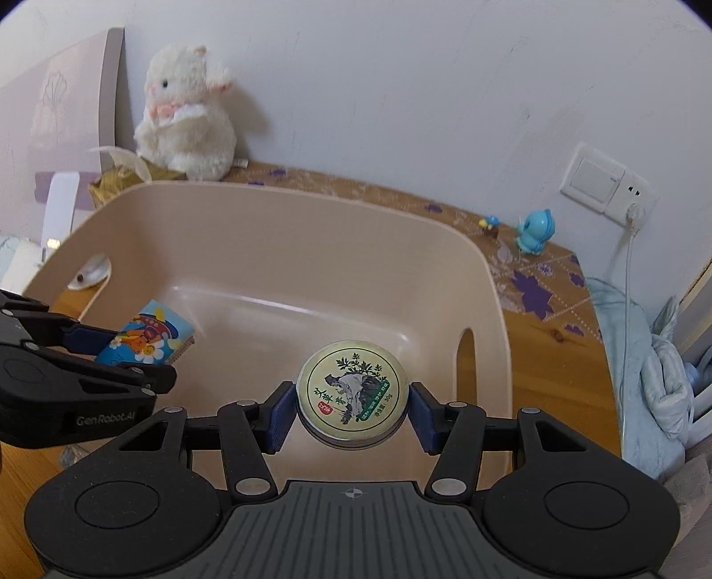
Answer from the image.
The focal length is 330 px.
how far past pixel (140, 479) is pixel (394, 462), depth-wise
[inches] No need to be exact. 7in.
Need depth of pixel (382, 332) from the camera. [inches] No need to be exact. 12in.
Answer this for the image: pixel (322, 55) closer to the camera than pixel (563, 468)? No.
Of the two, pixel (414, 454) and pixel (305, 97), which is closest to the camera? Pixel (414, 454).
